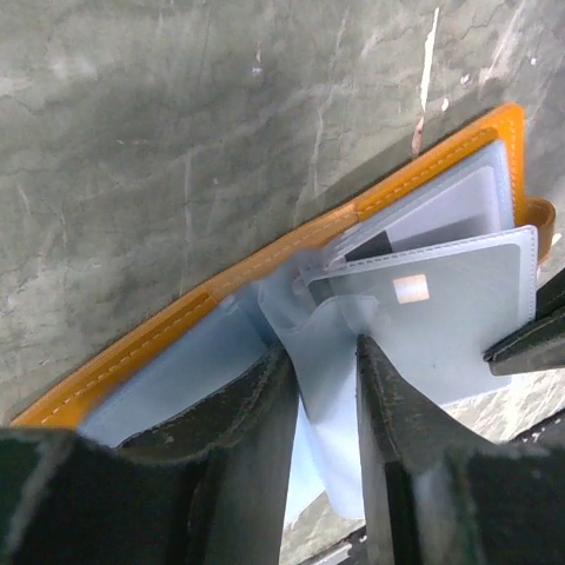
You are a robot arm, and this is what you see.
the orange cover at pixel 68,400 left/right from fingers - 6.0 cm to the left
